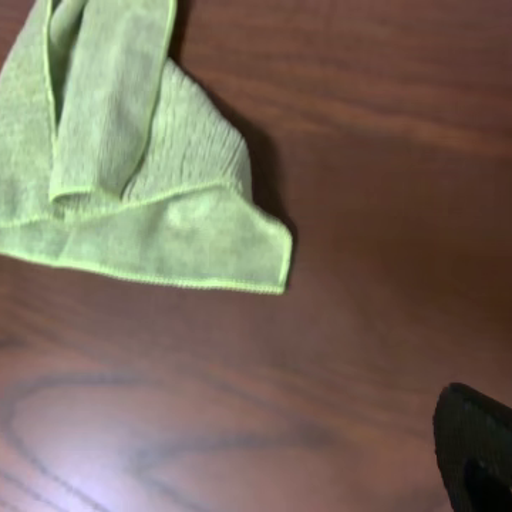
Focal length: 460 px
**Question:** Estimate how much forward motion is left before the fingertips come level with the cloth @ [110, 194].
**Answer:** ~199 mm

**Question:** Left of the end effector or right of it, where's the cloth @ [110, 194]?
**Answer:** left

